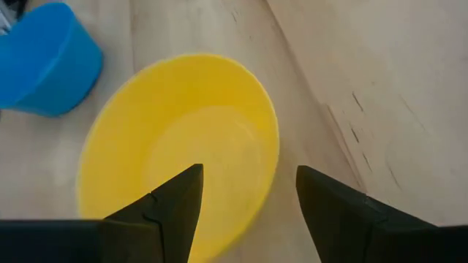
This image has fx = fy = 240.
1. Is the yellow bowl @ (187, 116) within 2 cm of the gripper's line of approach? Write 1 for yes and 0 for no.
0
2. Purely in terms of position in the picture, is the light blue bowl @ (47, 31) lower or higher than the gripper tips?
higher
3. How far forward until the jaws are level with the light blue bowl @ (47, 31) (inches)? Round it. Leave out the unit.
8
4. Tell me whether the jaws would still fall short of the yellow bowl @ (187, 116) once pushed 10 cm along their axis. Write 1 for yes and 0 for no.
0
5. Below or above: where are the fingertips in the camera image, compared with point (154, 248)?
above
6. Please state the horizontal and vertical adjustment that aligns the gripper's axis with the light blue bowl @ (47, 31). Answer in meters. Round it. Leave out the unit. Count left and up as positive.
(+0.22, +0.07)
